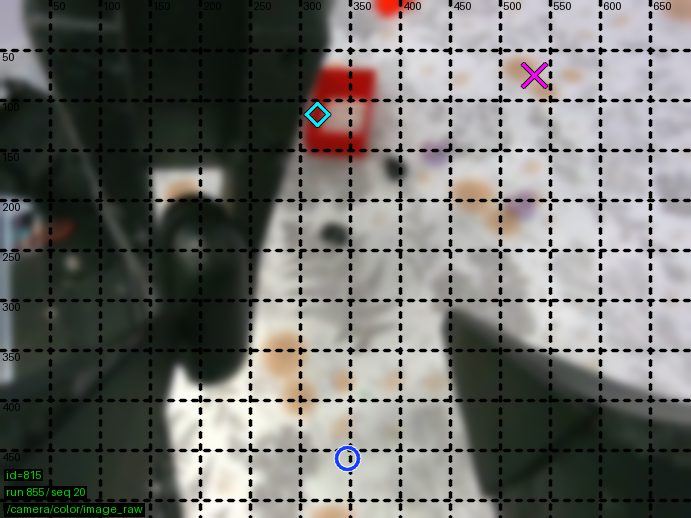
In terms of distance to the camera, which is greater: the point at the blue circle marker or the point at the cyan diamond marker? point at the cyan diamond marker
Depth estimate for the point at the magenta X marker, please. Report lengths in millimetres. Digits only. 535
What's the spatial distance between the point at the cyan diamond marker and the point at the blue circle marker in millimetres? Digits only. 352
